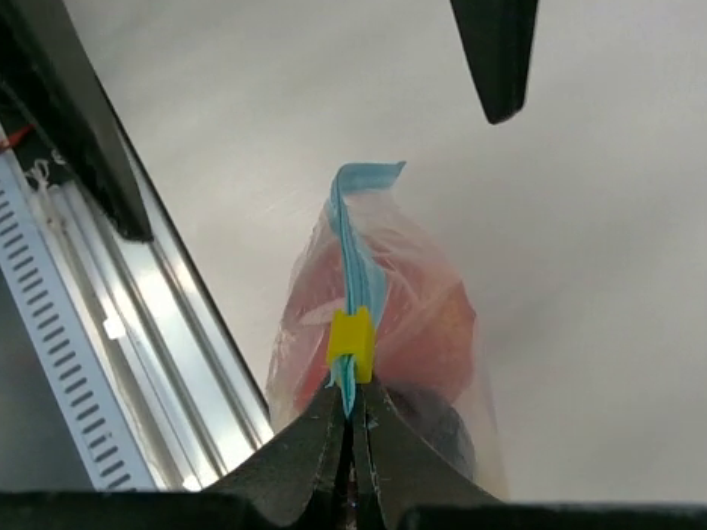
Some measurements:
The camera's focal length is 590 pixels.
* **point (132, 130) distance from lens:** 47.6 centimeters.
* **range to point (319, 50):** 47.4 centimeters.
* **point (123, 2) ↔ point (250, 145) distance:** 18.5 centimeters.
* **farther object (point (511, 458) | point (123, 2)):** Point (123, 2).
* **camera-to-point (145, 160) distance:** 46.7 centimeters.
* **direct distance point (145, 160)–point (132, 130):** 3.0 centimeters.
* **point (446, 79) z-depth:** 45.1 centimeters.
